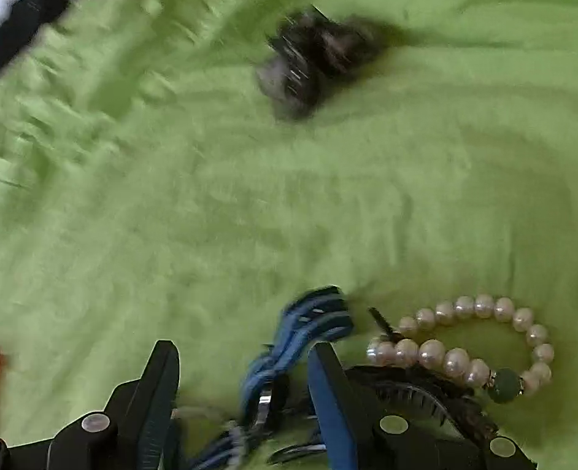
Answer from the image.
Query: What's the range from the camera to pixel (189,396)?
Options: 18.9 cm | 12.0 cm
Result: 18.9 cm
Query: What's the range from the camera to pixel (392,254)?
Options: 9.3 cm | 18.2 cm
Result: 18.2 cm
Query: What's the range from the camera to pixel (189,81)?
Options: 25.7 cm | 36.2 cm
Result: 36.2 cm
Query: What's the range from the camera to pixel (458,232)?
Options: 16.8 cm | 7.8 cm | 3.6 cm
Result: 16.8 cm
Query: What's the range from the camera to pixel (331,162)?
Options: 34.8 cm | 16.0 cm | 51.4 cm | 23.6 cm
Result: 23.6 cm
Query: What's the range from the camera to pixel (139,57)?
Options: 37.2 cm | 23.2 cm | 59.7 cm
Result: 37.2 cm
